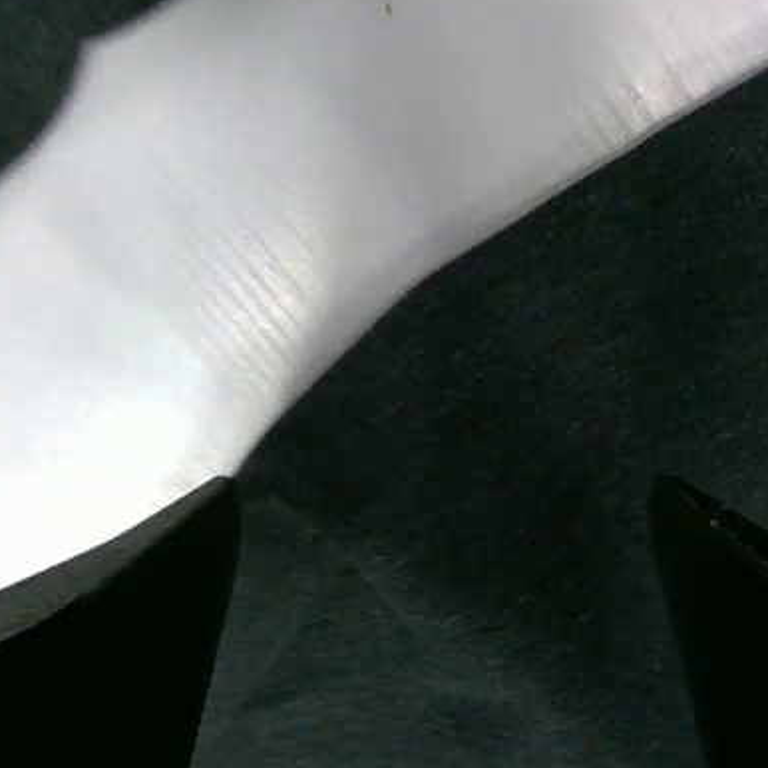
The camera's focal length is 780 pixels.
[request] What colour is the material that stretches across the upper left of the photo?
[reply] The material is white.
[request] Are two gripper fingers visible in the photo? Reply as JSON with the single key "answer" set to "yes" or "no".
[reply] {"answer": "yes"}
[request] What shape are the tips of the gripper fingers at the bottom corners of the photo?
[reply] They taper to a point.
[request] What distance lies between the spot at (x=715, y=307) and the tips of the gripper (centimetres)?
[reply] 6.3 cm from the fingertips.
